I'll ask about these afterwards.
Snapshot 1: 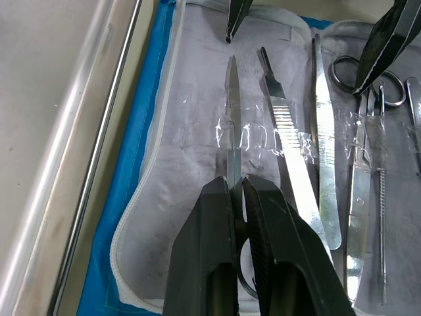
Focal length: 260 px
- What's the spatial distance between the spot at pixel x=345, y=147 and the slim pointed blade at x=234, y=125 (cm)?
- Estimated: 5.7 cm.
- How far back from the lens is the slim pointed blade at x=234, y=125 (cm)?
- 12.6 cm or so.
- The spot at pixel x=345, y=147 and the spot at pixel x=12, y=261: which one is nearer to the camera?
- The spot at pixel x=12, y=261 is closest.
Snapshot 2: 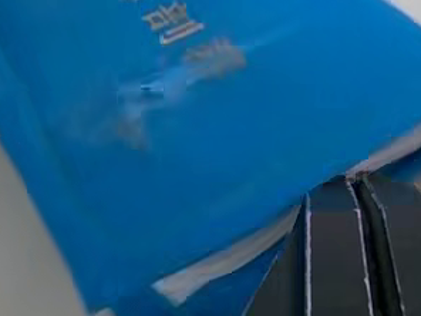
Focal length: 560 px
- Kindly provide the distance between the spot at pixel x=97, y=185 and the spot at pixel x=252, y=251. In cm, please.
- Roughly 2.9 cm.
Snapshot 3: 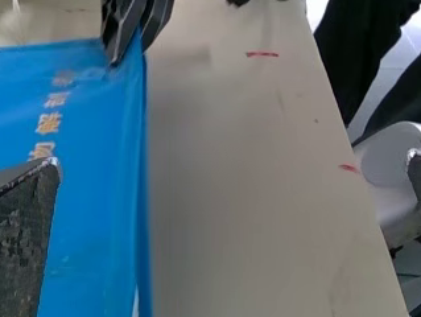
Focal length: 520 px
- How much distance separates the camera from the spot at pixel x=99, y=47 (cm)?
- Its depth is about 26.1 cm.
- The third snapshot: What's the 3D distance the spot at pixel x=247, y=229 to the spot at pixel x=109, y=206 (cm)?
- Roughly 6.4 cm.
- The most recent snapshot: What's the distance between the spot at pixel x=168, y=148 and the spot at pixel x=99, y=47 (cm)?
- About 6.3 cm.
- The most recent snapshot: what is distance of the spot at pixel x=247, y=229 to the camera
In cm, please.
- The camera is 22.9 cm from the spot at pixel x=247, y=229.
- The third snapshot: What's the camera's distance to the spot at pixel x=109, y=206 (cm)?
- Its depth is about 19.6 cm.
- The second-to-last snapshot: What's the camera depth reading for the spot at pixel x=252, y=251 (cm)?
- It's 9.4 cm away.
